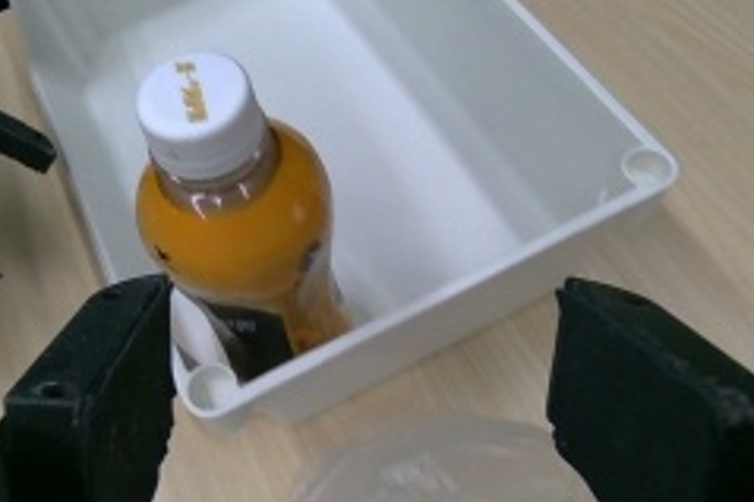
(1) gripper aperture needed for the white cap (inches)? Answer in a sentence.
Solution: The white cap measures 1.1 inches across.
(2) What is the depth value of the tray (inches)? Answer in a sentence.
Solution: Looking through the camera, the tray is about 13.7 inches away.
(3) Not the pixel distance, the real one: how far is the white cap at pixel 200,115 from the tray at pixel 490,156 (inches)? Answer in a sentence.
Solution: Between the white cap at pixel 200,115 and the tray at pixel 490,156, the distance is 8.6 inches.
